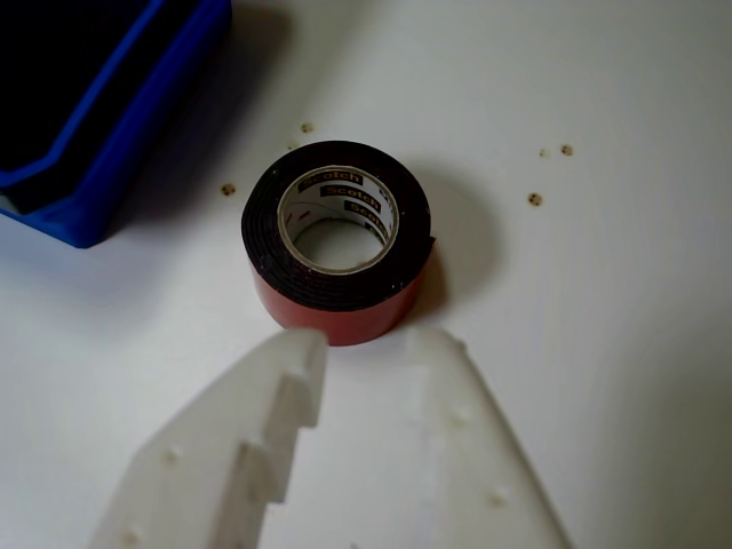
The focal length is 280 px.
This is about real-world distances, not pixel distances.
* **the spot at (277, 143)–the spot at (304, 285) distance:** 0.148 meters.
* **the red roll near (339, 240)–the spot at (486, 371) distance:** 0.150 meters.
* **the spot at (170, 213)–the spot at (237, 167) distance:** 0.066 meters.
* **the spot at (185, 175)–the spot at (307, 300) distance:** 0.166 meters.
* **farther from camera (the spot at (304, 285) vs the spot at (237, 167)):** The spot at (237, 167).
* **the red roll near (339, 240) depth estimate:** 0.228 meters.
* **the spot at (307, 300) or the spot at (170, 213) farther away:** The spot at (170, 213).
* **depth to the spot at (277, 143):** 0.246 meters.
